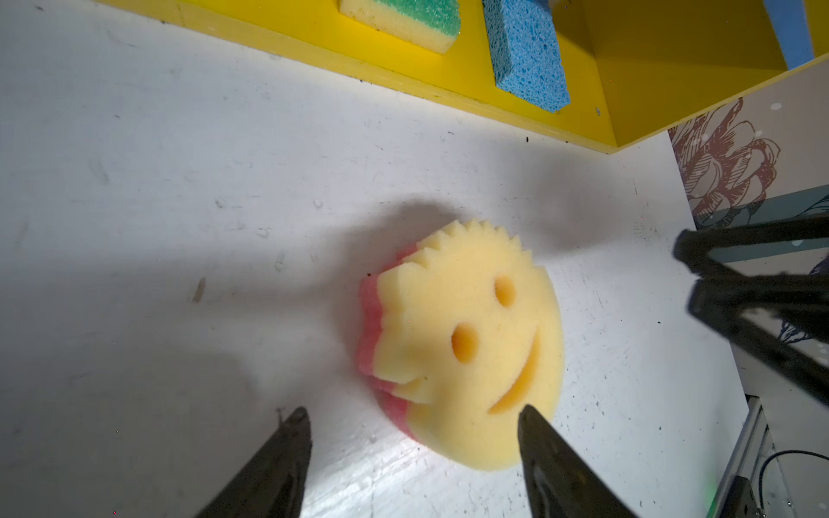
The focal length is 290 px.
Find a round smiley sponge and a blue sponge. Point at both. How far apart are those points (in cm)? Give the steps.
Round smiley sponge: at (462, 348), depth: about 12.7 cm
Blue sponge: at (525, 52), depth: about 21.8 cm
Gap in the image plane: about 19.0 cm
Depth gap = 21.8 - 12.7 = 9.1 cm
Total distance = sqrt(gap in the image plane^2 + depth gap^2) = sqrt(19.0^2 + 9.1^2) = 21.1 cm
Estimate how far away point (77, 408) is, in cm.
8.5
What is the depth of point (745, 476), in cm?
36.5
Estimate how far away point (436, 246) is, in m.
0.125
